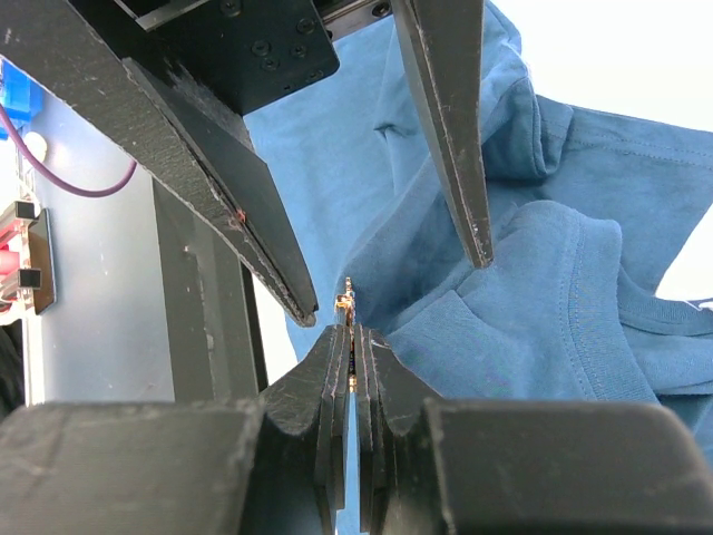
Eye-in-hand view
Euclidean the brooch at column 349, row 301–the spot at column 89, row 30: 10.0 cm.
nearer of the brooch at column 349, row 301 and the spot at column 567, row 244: The brooch at column 349, row 301.
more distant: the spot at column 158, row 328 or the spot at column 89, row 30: The spot at column 158, row 328.
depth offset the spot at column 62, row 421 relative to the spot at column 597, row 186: -21.1 cm.
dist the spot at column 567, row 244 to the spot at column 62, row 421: 17.7 cm.
